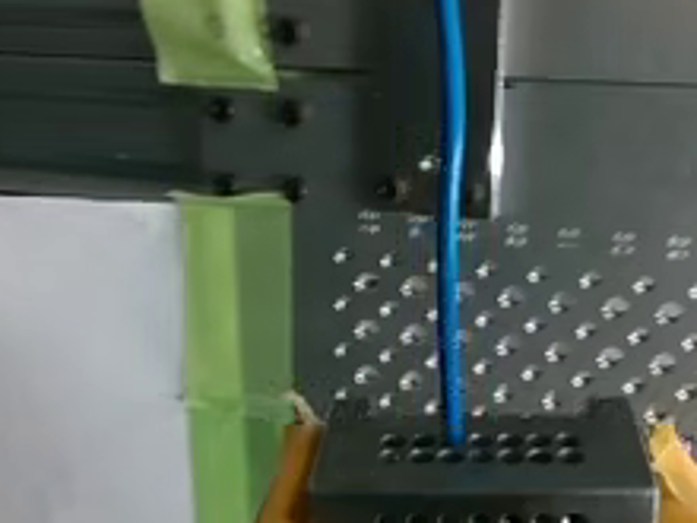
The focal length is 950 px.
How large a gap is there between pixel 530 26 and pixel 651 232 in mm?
85

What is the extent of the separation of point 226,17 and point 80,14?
6.5 centimetres

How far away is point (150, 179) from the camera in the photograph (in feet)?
1.356

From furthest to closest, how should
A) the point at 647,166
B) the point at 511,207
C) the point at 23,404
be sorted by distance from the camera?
the point at 23,404 > the point at 511,207 > the point at 647,166

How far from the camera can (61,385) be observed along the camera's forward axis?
45.8cm

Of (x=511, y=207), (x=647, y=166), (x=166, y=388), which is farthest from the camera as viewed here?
(x=166, y=388)

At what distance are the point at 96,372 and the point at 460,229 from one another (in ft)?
0.618

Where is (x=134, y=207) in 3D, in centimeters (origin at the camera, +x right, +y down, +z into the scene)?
(-8.9, -2.2, 42.0)

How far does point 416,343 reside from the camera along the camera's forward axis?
1.262 ft

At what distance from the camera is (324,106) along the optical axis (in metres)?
0.376

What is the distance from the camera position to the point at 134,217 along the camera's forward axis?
1.381ft

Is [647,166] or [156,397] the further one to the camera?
[156,397]

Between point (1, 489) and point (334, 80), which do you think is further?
point (1, 489)

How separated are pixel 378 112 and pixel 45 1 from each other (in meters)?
0.145

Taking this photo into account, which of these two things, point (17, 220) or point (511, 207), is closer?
point (511, 207)

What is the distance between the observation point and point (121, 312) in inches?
17.14

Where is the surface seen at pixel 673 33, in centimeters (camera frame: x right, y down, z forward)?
(11.0, -7.8, 32.1)

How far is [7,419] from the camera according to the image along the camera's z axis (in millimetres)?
476

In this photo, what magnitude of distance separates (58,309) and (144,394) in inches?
2.13

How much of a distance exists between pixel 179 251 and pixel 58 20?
10.3cm

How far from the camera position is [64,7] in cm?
40.6

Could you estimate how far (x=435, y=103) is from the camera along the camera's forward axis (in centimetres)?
35.6

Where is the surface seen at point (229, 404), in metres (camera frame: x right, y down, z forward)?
(-0.052, 0.063, 0.426)
